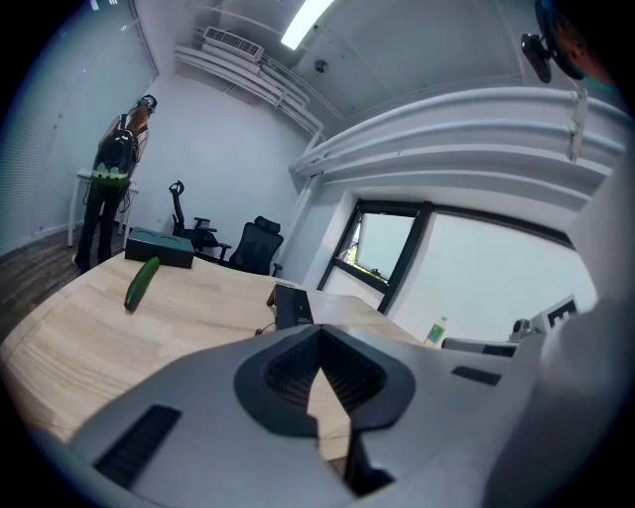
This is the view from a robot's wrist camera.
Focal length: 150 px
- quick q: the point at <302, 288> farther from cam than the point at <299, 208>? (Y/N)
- N
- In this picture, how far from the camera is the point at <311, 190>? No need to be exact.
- approximately 2.1 m
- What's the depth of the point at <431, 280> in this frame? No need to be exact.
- approximately 1.0 m
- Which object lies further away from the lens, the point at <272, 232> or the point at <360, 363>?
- the point at <272, 232>
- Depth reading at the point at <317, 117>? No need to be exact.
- approximately 2.0 m
